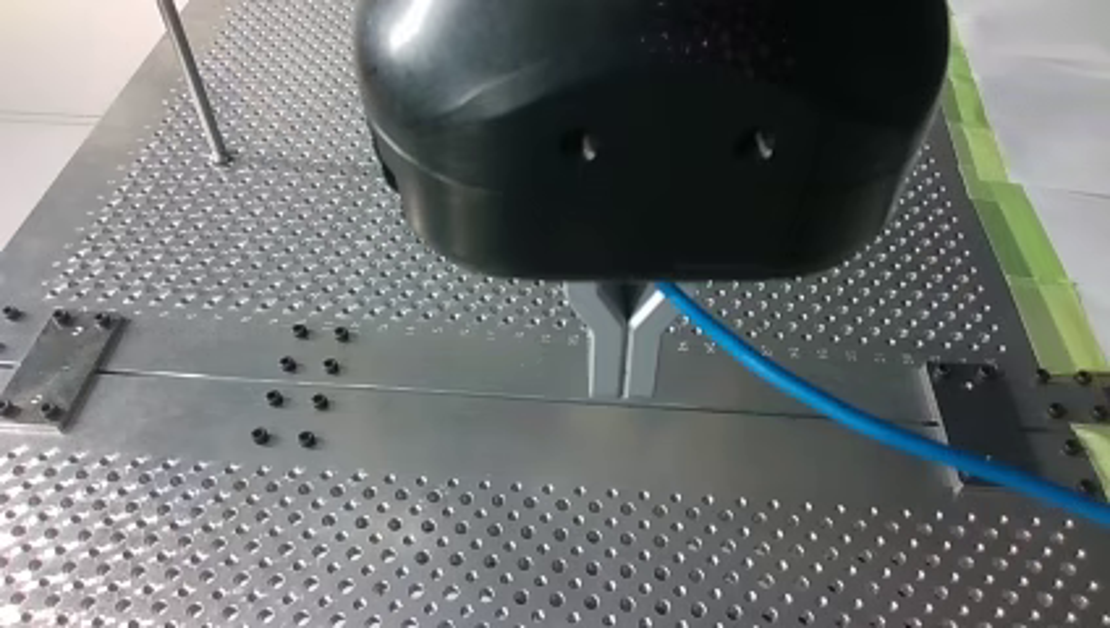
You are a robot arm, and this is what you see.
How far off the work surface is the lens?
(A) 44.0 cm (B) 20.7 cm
(A) 44.0 cm
